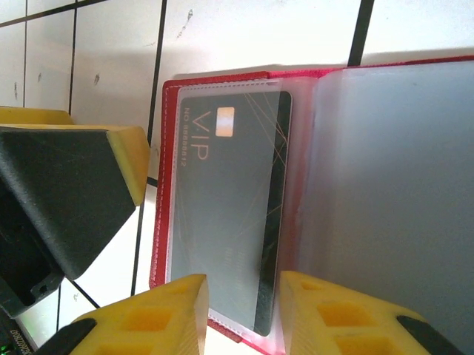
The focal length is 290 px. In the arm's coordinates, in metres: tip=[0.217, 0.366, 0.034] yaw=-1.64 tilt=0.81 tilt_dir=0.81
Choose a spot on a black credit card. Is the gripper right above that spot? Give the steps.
Black credit card: at (232, 136)
Spot straight below the gripper: (262, 279)
Error right in the image ≈ -0.011 m
Error up in the image ≈ 0.051 m
Image right, in the arm's axes = (cos(yaw), sin(yaw)) = (cos(-1.64), sin(-1.64)) = (-0.069, -0.998)
Image up, in the arm's axes = (-sin(yaw), cos(yaw)) = (0.998, -0.069)
Move = error right * image right + error up * image up = -0.011 * (-0.069, -0.998) + 0.051 * (0.998, -0.069) = (0.052, 0.007) m
Goal = tip + move = (0.217, 0.366) + (0.052, 0.007) = (0.269, 0.373) m
Length of the move = sqrt(0.052^2 + 0.007^2) = 0.052 m
Lined up (within 0.02 m)? 0.052 >= 0.02, so no
